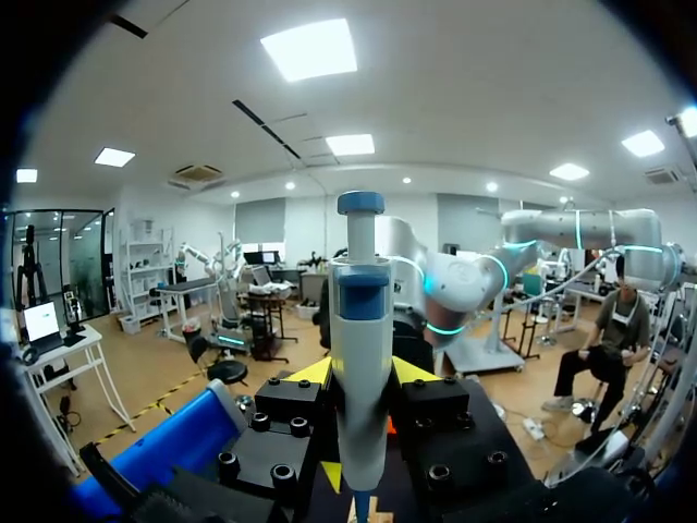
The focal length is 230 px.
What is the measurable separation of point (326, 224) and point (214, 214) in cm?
301.1

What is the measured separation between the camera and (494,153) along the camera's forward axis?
2603 millimetres

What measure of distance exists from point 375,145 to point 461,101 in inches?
58.06

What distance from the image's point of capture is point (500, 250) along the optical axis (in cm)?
51.0

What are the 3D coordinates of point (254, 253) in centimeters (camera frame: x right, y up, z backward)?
(-268.2, 49.0, -545.2)

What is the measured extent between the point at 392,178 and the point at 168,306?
5.071m

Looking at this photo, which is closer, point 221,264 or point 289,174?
point 221,264

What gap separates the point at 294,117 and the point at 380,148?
139.4 cm

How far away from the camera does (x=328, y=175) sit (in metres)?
3.915

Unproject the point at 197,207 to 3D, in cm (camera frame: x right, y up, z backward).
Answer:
(-385.7, 154.9, -436.2)

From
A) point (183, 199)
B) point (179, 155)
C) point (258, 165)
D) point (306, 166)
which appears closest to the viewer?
point (179, 155)

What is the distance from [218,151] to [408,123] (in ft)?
8.338

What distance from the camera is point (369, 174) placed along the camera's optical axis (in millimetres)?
3955

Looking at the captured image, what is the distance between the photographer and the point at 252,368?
2.039 m

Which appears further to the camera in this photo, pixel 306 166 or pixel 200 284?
pixel 306 166

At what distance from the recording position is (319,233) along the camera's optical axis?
5467 mm

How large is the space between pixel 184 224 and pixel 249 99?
12.562ft

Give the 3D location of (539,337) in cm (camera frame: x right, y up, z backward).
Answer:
(260.6, -93.7, -250.9)

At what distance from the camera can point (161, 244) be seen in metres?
3.378

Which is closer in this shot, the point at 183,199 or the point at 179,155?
the point at 179,155

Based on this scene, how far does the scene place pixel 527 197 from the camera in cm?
443.6

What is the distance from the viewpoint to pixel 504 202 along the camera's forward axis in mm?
4940

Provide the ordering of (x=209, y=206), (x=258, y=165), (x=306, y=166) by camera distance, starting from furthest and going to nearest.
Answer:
(x=209, y=206) > (x=306, y=166) > (x=258, y=165)
